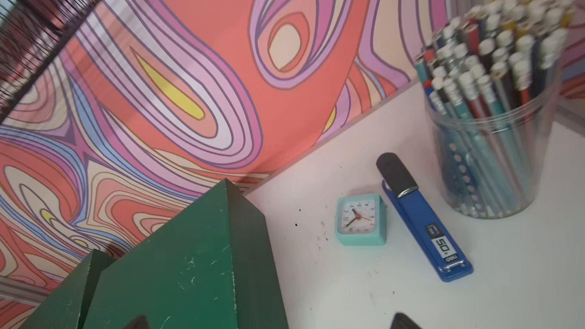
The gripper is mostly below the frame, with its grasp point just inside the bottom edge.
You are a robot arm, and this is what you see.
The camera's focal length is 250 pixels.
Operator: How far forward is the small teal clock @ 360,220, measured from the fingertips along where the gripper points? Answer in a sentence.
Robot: Along where the gripper points, the separation between its tips and the small teal clock @ 360,220 is 22.2 centimetres.
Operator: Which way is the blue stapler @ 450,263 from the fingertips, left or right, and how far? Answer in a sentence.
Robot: The lateral move that lines the hand up with the blue stapler @ 450,263 is 18.3 centimetres to the right.
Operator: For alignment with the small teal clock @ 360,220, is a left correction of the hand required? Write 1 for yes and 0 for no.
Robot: 0
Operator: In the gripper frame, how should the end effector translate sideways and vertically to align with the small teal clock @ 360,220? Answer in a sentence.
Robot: The gripper should go 11.9 centimetres to the right and 10.0 centimetres down.
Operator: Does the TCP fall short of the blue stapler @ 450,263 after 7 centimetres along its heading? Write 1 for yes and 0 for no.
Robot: 1
